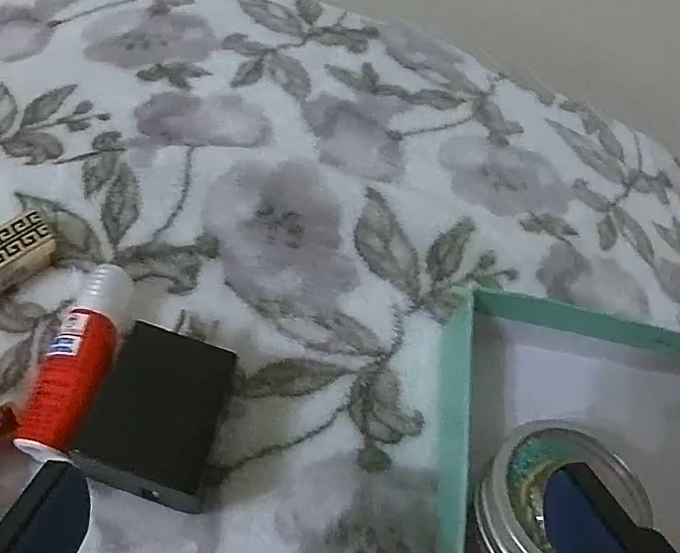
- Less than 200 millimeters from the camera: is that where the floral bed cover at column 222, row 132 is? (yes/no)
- No.
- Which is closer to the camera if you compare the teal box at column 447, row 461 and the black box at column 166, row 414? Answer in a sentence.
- Between the teal box at column 447, row 461 and the black box at column 166, row 414, the one closer to the camera is the black box.
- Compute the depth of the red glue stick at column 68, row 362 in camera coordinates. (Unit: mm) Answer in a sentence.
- The camera is separated from the red glue stick at column 68, row 362 by 172 millimeters.
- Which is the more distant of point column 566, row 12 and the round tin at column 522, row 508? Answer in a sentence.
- Of the two, point column 566, row 12 and the round tin at column 522, row 508, the farther is point column 566, row 12.
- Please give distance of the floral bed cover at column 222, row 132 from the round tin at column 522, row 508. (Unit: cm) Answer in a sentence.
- The actual distance between the floral bed cover at column 222, row 132 and the round tin at column 522, row 508 is close to 20.9 centimeters.
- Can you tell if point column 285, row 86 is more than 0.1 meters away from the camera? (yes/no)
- Yes.
